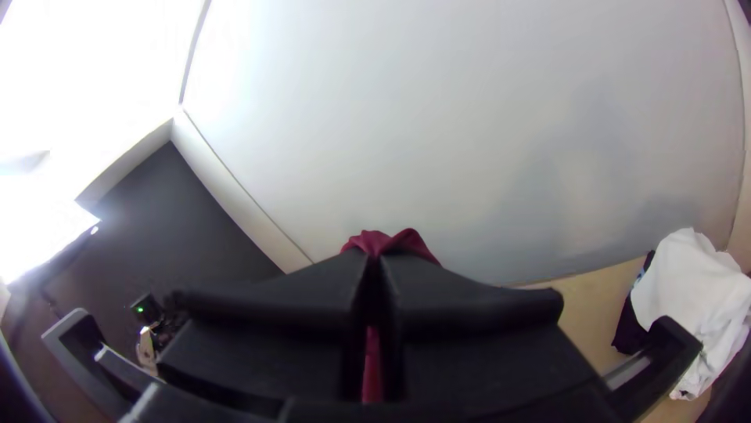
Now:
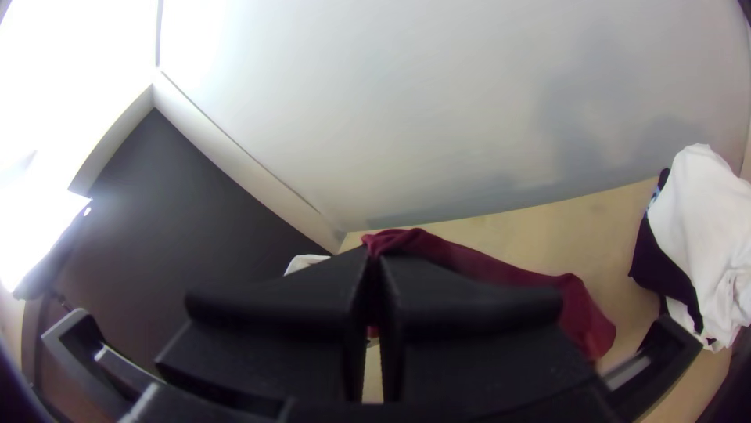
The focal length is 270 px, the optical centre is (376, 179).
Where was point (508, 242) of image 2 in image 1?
hidden
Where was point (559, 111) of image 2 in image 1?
[561, 199]
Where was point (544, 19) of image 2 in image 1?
[555, 118]
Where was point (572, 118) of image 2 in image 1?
[571, 205]
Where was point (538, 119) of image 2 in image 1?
[541, 206]
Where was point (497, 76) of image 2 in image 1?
[507, 168]
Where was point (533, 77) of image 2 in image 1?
[539, 170]
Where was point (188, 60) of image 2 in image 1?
[213, 107]
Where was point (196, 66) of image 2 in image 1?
[220, 115]
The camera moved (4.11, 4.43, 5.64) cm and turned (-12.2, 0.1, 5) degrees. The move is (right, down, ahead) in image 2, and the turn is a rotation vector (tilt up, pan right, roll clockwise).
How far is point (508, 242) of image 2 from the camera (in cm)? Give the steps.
Match in image 1: hidden, so can't triangulate
Estimated depth ≈ 54.3 cm
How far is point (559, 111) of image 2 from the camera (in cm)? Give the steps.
Match in image 1: (561, 199)
Lens distortion: too large to triangulate
Estimated depth ≈ 46.9 cm
